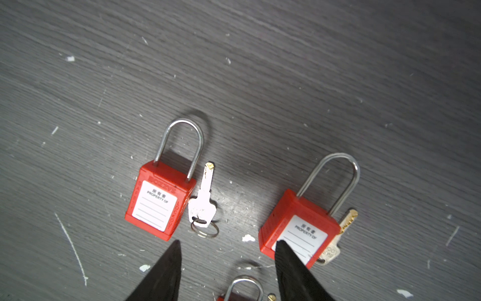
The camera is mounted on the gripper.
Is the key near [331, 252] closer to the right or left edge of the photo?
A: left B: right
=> B: right
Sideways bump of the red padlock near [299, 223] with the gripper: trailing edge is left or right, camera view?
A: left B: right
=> A: left
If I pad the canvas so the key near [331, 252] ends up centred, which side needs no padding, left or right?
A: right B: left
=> B: left
